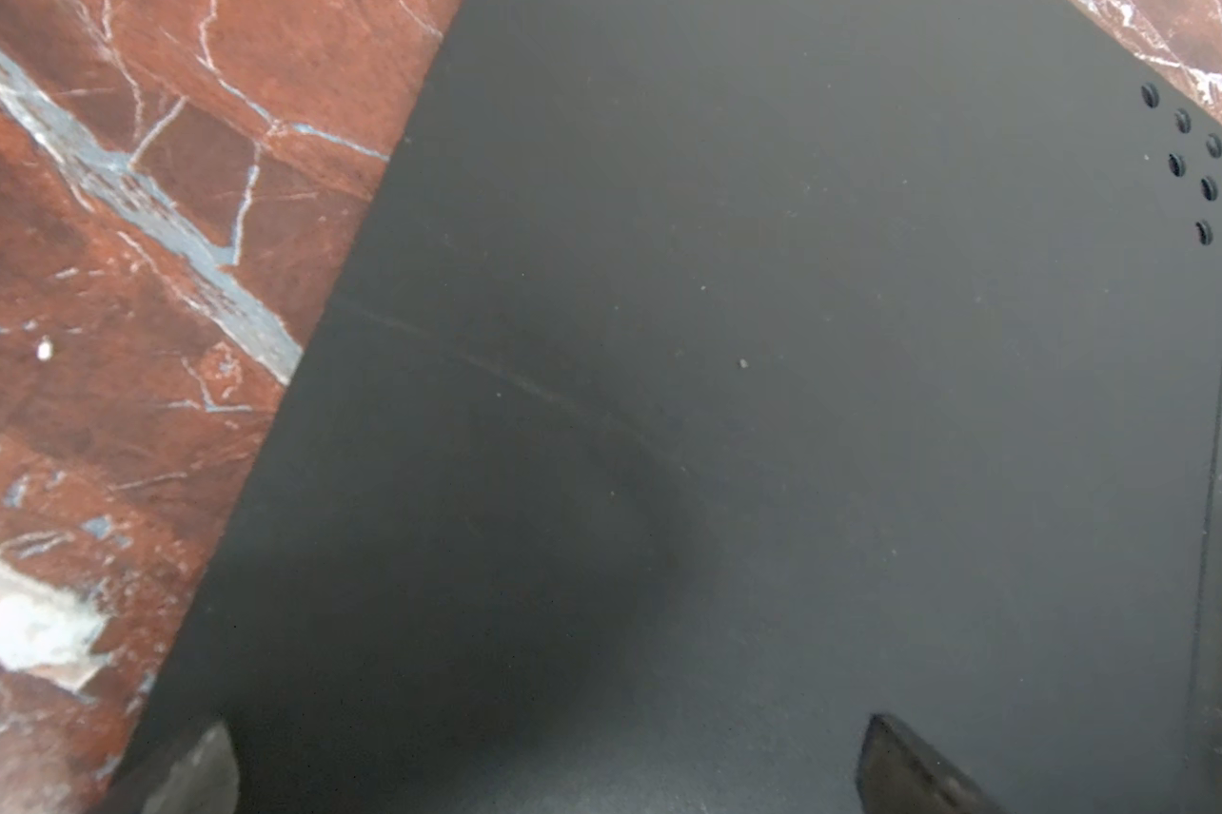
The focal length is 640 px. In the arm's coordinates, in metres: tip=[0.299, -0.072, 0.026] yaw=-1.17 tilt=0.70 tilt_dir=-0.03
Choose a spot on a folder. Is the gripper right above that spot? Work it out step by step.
Folder: pixel (770, 267)
Spot straight below the gripper: (501, 721)
Gap right in the image ≈ 0.060 m
Gap up in the image ≈ 0.083 m
Image right, in the arm's axes = (cos(yaw), sin(yaw)) = (cos(-1.17), sin(-1.17)) = (0.390, -0.921)
Image up, in the arm's axes = (-sin(yaw), cos(yaw)) = (0.921, 0.390)
Move = gap right × image right + gap up × image up = 0.060 × (0.390, -0.921) + 0.083 × (0.921, 0.390) = (0.100, -0.023) m
Target = tip + move = (0.299, -0.072) + (0.100, -0.023) = (0.399, -0.095) m
Length of the move = √(0.100² + (-0.023)²) = 0.103 m
Lined up (within 0.02 m)? 0.103 ≥ 0.02, so no
